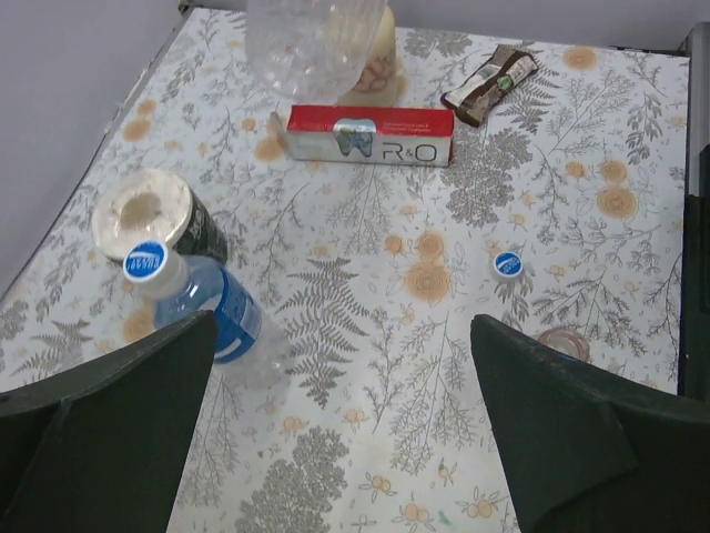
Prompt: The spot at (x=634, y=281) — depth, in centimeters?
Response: 42.2

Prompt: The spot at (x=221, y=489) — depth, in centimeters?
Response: 39.3

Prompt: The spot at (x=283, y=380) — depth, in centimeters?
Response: 42.7

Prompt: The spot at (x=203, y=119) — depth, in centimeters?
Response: 58.8

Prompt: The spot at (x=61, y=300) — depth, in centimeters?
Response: 50.0

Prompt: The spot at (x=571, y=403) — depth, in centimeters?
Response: 8.7

